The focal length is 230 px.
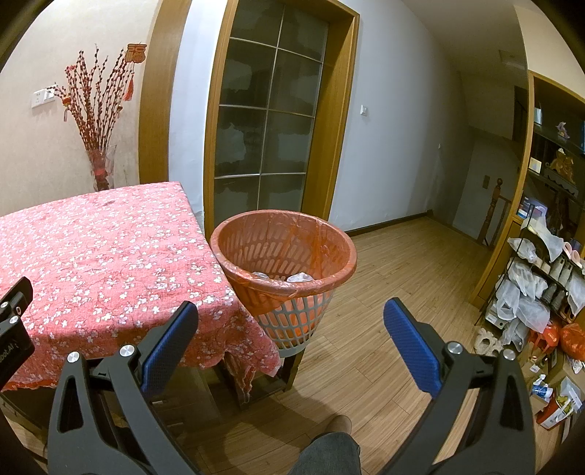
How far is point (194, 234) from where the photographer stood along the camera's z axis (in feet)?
1.244

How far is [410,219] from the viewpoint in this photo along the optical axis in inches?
119.21

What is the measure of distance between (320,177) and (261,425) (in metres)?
1.709

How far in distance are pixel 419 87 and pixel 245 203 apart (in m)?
2.366

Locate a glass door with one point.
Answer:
[267, 132]

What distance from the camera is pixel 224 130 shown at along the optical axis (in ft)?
4.460

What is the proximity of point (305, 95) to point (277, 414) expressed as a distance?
2054 mm

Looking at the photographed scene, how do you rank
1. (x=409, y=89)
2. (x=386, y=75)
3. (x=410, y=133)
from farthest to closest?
1. (x=410, y=133)
2. (x=409, y=89)
3. (x=386, y=75)

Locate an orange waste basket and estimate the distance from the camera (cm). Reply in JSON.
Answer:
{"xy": [283, 256], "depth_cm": 59.0}

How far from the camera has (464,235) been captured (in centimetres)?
298.6

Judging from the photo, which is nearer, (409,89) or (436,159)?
(409,89)

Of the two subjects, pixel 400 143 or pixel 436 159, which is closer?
pixel 400 143

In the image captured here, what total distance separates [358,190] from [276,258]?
1644mm

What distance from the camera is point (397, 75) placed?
1.611m

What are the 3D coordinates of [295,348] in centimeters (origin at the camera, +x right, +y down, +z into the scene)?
(1.0, 24.5, 46.3)

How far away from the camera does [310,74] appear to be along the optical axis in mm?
1472

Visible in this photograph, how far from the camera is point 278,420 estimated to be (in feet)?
2.249

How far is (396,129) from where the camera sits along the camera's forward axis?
194.3cm

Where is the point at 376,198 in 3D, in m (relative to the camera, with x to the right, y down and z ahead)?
(0.887, -0.419, 2.230)
